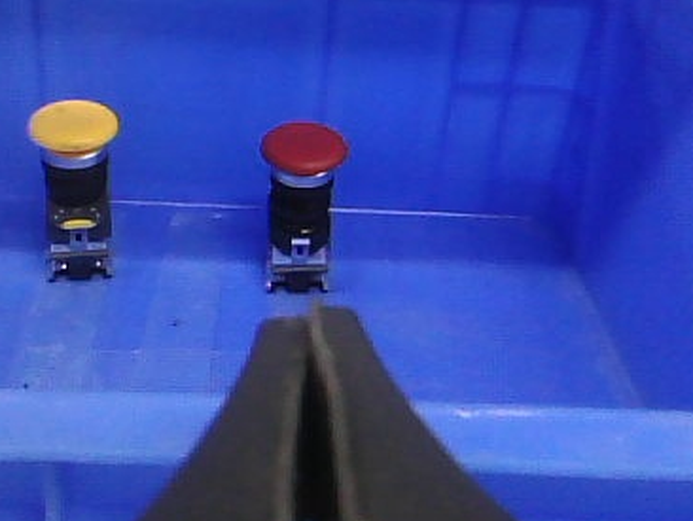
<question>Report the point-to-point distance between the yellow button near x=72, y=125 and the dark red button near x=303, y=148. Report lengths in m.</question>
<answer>0.101 m</answer>
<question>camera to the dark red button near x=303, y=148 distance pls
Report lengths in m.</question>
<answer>0.410 m</answer>
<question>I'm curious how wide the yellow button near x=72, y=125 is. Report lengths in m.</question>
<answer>0.038 m</answer>
